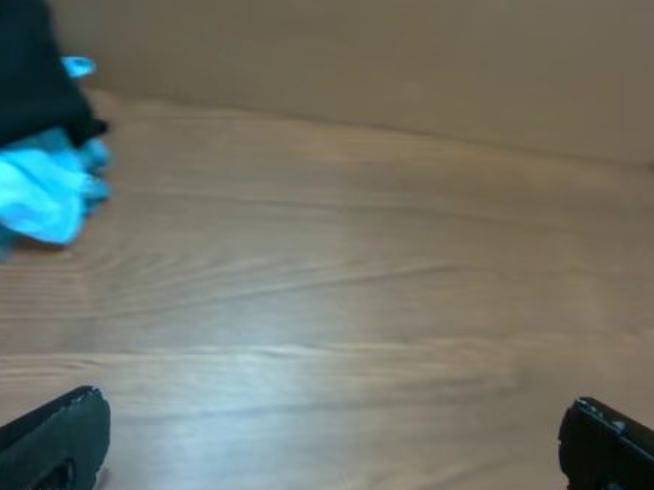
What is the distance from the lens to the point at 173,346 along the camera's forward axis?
558 mm

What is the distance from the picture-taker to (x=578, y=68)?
29.49 inches

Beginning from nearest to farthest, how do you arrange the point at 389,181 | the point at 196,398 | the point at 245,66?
the point at 196,398 < the point at 245,66 < the point at 389,181

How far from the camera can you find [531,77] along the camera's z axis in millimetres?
752

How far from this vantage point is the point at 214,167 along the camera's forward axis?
68.2cm

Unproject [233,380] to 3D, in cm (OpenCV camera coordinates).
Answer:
(-10.9, 15.9, 56.3)

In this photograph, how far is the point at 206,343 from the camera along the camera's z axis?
0.572 m

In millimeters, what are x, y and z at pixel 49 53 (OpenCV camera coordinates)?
(-281, -194, 485)

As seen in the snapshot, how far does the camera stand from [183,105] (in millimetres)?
711

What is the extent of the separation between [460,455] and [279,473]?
0.787 ft

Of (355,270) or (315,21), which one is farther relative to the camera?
(355,270)

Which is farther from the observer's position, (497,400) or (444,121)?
(444,121)

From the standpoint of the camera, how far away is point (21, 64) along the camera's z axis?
0.471m

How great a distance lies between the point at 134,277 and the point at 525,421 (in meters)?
0.559

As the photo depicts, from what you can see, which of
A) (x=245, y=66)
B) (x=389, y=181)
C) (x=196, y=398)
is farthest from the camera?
(x=389, y=181)

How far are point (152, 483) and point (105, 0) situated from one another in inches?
20.89

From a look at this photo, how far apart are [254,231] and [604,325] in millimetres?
609

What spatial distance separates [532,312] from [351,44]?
1.626 ft

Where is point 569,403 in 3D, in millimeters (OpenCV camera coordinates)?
(363, 238, 704)

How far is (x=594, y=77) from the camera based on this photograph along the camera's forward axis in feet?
2.534

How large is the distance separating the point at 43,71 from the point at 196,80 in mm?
229

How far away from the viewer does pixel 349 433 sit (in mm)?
580
